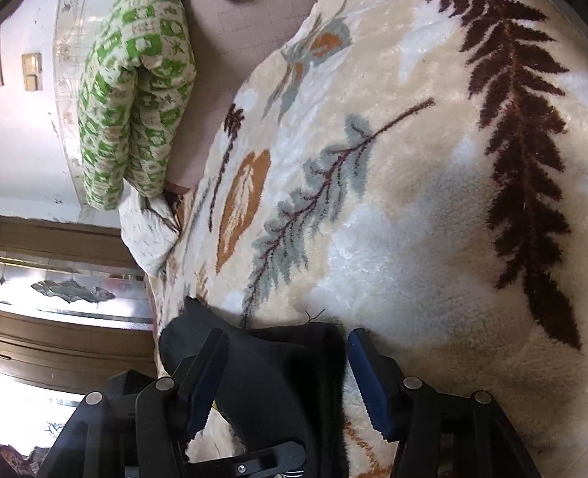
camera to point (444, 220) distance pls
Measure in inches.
3.4 inches, roughly.

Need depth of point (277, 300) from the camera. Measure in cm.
The depth is 18.7 centimetres.

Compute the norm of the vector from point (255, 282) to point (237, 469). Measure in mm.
Somewhere around 156 millimetres.

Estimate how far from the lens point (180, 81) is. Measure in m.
0.291 metres from the camera.

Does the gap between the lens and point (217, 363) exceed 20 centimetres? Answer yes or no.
No

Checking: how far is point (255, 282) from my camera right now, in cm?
22.6 centimetres or so.

